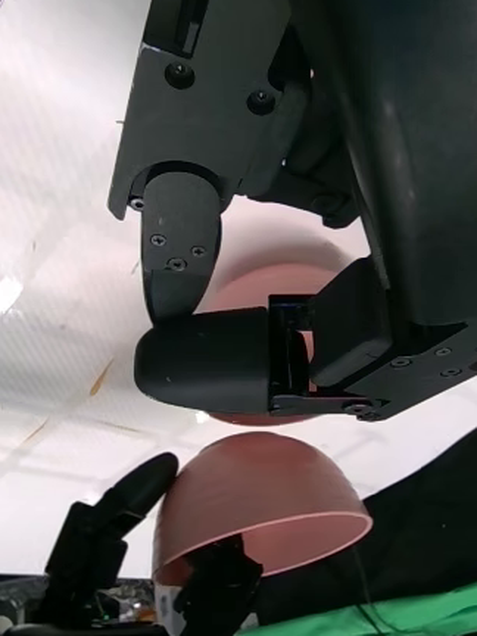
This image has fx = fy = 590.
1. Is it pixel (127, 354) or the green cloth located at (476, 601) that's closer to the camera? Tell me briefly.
pixel (127, 354)
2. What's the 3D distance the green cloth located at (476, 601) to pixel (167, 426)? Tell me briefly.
~23.7 in
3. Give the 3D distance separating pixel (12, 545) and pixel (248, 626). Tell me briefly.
Looks like 25.3 in.
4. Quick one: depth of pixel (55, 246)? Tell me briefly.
12.0 in or so.
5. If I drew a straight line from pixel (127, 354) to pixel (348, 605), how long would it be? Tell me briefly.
The distance is about 29.8 in.
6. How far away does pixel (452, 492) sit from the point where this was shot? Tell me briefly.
Its depth is about 32.2 in.
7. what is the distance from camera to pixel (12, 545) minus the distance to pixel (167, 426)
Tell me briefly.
by 5.8 in
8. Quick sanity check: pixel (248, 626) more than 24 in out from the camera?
yep
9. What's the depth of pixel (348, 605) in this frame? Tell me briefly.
Estimated at 37.0 in.
